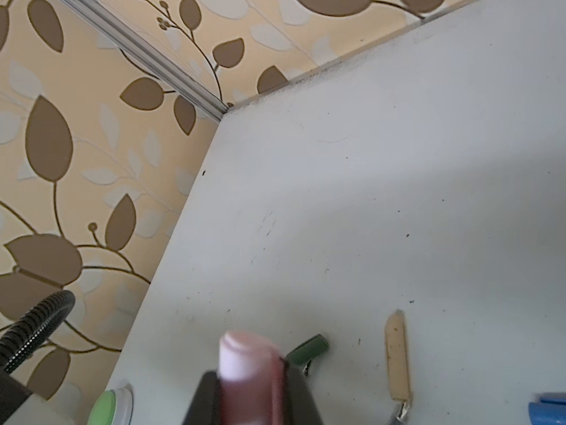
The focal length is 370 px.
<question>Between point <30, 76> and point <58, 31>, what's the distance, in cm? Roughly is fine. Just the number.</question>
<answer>10</answer>
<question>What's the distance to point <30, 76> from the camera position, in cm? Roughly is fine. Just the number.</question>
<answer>64</answer>
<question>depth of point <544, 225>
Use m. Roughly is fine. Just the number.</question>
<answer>0.29</answer>
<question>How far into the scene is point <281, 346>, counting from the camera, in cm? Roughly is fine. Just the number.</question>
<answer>41</answer>
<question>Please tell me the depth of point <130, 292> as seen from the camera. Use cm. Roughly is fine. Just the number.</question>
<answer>77</answer>
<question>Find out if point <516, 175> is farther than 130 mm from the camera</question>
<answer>Yes</answer>
